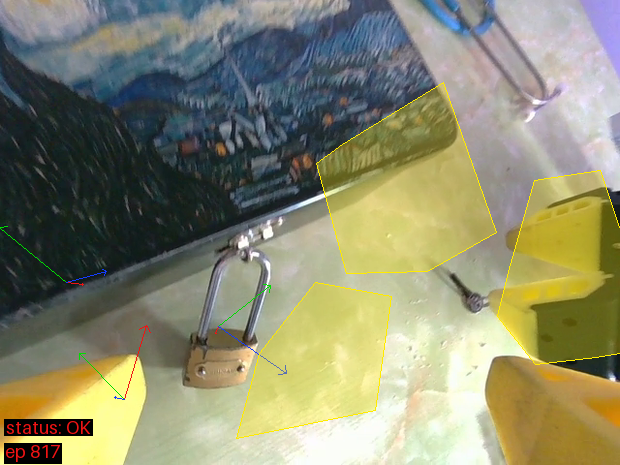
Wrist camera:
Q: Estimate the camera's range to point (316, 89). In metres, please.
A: 0.154 meters
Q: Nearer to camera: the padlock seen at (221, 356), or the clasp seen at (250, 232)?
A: The clasp
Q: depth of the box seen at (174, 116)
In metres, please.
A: 0.124 meters
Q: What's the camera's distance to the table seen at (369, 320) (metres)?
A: 0.234 meters
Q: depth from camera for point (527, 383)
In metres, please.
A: 0.078 meters
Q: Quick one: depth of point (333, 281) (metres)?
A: 0.232 meters
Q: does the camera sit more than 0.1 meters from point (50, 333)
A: Yes
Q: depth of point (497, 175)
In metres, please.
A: 0.337 meters
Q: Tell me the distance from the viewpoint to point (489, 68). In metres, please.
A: 0.384 meters
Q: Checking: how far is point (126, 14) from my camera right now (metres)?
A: 0.126 meters
